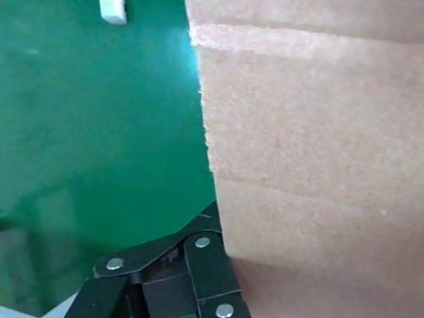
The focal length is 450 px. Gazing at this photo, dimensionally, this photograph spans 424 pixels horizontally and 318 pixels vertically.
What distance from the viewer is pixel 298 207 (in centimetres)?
10.8

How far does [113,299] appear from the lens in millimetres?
107

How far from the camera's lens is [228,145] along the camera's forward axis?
4.33 inches

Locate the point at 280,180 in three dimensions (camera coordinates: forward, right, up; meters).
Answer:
(0.107, 0.017, -0.005)

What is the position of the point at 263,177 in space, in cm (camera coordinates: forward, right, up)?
(10.9, 1.3, -0.5)

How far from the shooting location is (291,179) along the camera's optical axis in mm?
106

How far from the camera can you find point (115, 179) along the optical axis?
5.114 feet

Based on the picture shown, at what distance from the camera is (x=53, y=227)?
181.5 centimetres

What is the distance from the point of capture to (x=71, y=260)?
6.036 feet

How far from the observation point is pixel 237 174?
0.11m

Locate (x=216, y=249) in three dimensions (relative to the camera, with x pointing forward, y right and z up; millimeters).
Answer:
(122, 2, -25)

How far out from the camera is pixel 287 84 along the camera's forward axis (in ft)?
0.32

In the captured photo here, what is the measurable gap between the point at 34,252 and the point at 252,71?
1994 mm
